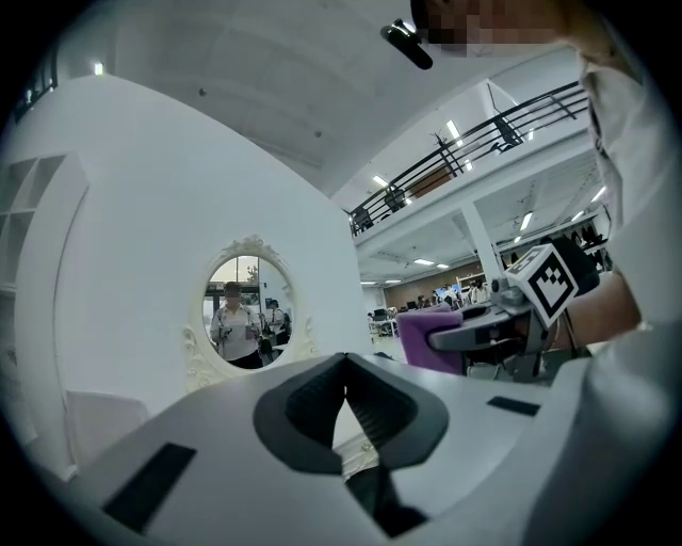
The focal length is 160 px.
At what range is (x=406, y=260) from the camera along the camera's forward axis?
14.717 ft

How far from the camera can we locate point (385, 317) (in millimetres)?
4976

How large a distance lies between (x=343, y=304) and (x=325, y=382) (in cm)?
97.0

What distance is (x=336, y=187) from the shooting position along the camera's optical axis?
4265mm

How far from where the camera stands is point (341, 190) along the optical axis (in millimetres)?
4455

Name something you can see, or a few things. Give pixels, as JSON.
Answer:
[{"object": "mirror", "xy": [247, 309]}]

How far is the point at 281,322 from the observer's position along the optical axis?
2.562 feet

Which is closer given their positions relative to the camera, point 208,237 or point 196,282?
point 196,282

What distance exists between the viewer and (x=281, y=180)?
100.7 centimetres

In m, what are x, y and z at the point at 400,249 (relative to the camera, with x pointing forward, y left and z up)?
(3.831, -1.471, 0.612)

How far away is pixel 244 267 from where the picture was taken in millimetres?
722

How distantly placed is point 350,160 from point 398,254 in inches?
109.54

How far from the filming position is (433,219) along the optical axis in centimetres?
225.4

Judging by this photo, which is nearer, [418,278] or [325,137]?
[325,137]

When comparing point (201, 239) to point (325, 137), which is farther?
point (325, 137)

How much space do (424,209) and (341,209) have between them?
69.28 inches

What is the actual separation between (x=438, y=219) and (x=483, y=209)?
83.3 centimetres

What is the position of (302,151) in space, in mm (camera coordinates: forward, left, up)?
(3600, 1025, 3223)
